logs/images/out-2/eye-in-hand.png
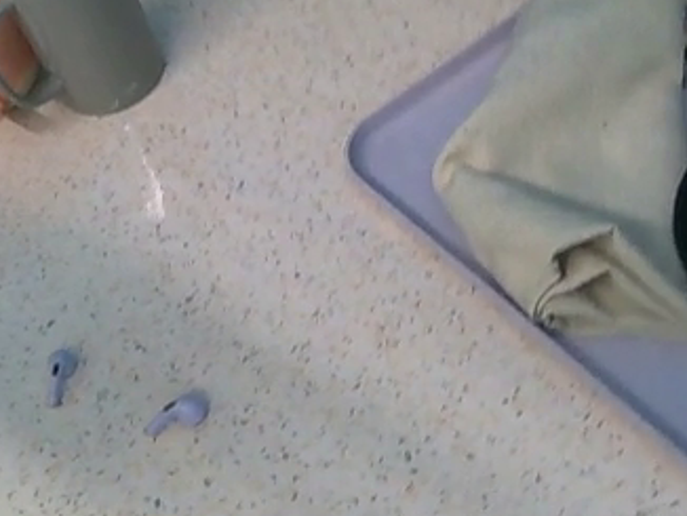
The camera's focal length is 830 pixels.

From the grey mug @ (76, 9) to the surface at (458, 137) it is 24.4 cm.
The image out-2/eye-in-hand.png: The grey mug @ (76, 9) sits 49.1 cm from the camera.
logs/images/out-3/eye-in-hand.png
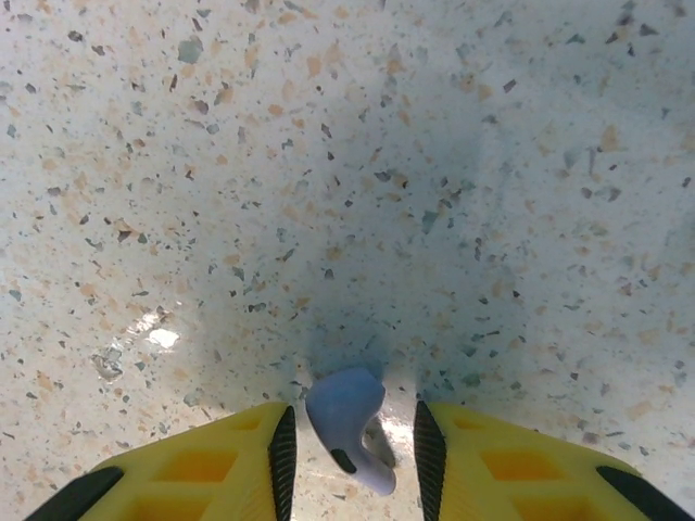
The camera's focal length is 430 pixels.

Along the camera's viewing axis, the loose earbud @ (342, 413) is 8.5 cm out.
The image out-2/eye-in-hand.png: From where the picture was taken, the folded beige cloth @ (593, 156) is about 44.9 cm away.
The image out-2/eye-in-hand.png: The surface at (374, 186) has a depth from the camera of 48.3 cm.
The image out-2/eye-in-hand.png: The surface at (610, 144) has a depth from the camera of 45.1 cm.
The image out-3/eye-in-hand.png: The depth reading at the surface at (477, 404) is 9.2 cm.
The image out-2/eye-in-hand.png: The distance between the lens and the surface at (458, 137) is 44.7 cm.
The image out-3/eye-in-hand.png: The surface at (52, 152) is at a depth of 8.6 cm.
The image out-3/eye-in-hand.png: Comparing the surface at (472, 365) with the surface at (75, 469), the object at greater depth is the surface at (75, 469).
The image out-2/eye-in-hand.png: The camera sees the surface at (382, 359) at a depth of 42.2 cm.
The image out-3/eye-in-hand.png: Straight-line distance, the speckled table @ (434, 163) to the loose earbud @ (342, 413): 5.2 cm.
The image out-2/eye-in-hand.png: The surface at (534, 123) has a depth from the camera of 45.0 cm.
